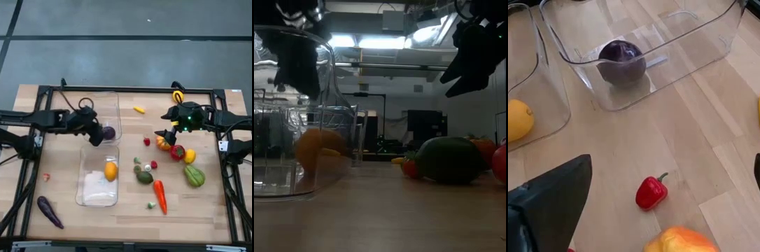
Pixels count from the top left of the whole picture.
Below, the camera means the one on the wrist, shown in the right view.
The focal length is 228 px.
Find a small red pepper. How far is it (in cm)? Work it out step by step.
Location: (651, 192)
Edges: (645, 180), (661, 199)
Size in the image = √((661 − 645)² + (199 − 180)²) = 25 px
Actual size ≈ 2.8 cm
Depth = focal length × actual size / size in the image = 228 × 2.8 / 25 = 25.5 cm
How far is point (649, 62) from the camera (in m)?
0.288
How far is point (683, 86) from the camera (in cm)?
34.2
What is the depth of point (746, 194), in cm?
25.2
